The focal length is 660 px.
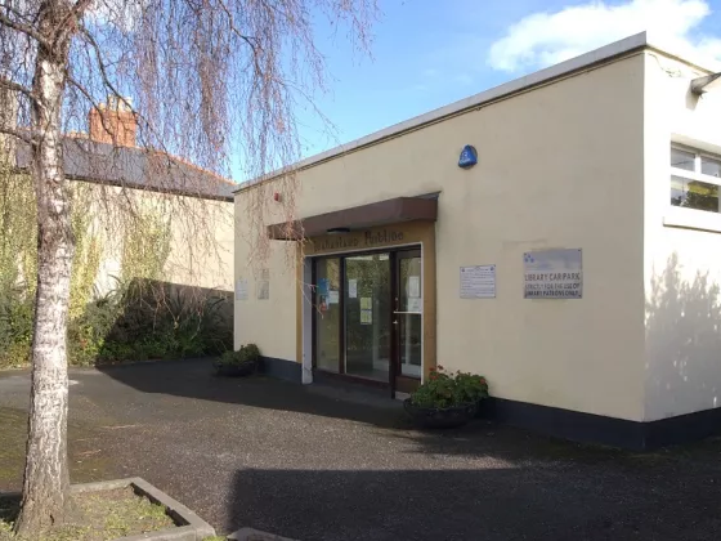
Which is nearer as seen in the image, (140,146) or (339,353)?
(140,146)

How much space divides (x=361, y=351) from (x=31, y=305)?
333 inches

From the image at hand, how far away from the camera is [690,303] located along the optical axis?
23.1 feet

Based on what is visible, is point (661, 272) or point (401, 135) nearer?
point (661, 272)

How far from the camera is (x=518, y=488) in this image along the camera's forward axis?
18.4 feet

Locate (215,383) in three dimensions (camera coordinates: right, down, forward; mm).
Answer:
(-2713, 2111, 12279)

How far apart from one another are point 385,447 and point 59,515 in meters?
3.53

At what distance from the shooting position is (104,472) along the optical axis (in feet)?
20.4

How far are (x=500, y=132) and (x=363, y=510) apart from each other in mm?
4840

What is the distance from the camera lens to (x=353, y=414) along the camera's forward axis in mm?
8875

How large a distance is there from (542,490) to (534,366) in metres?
2.14

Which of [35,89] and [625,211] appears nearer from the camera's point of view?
[35,89]

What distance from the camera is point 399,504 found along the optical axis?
5244 mm

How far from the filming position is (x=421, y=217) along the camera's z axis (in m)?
8.69

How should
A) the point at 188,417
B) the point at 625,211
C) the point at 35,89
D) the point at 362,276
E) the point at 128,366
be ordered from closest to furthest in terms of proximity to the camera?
the point at 35,89
the point at 625,211
the point at 188,417
the point at 362,276
the point at 128,366

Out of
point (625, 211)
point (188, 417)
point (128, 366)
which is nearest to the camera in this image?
point (625, 211)

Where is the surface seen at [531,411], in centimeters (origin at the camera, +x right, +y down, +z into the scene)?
(194, 161, 753)

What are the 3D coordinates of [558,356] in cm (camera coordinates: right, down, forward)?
(216, 94, 722)

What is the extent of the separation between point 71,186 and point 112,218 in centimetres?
54

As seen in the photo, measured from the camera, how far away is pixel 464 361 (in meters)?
8.42

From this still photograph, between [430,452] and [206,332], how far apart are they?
1195cm

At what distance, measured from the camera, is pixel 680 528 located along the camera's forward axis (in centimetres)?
468

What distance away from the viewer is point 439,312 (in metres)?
8.80
